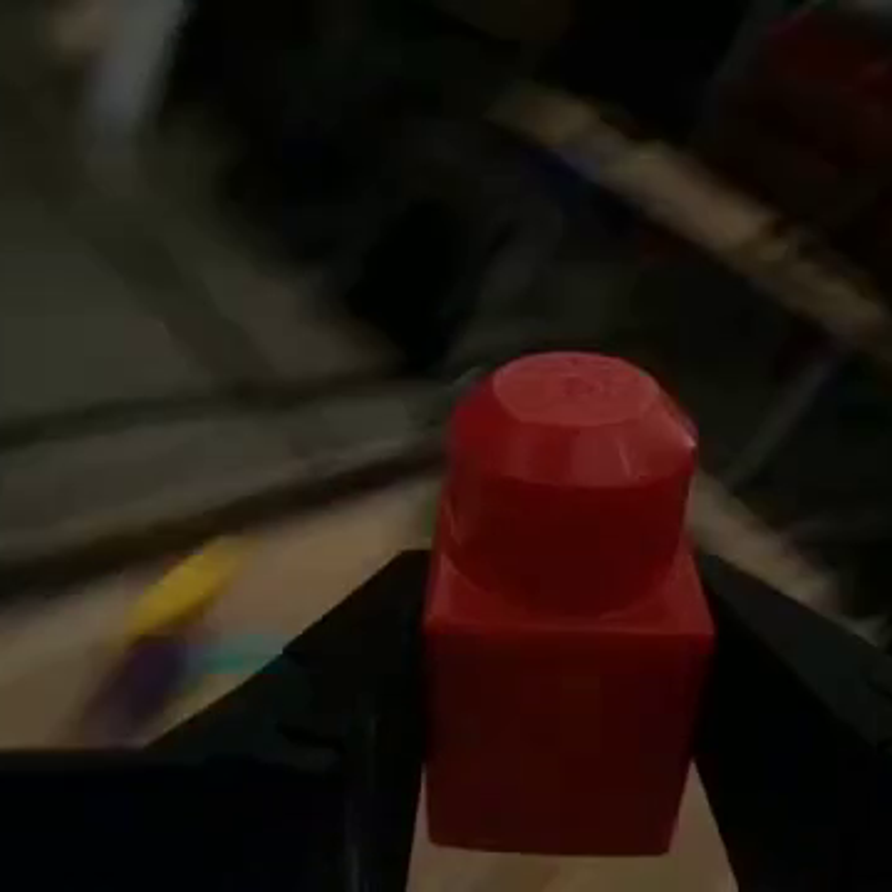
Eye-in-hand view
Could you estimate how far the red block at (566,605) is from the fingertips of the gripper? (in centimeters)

2.7

